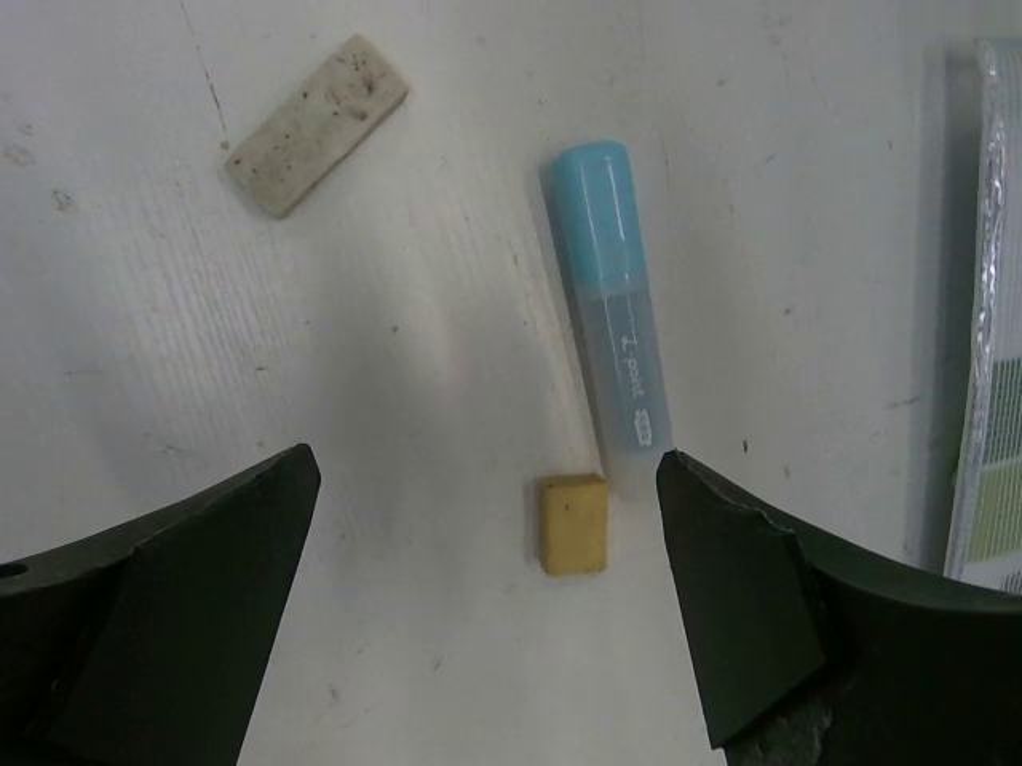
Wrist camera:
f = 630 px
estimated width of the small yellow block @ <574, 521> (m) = 0.024
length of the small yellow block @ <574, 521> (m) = 0.035
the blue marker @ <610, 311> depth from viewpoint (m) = 0.196
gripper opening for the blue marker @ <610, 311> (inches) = 0.9
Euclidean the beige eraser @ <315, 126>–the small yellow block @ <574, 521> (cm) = 14.6
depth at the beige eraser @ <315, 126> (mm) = 175
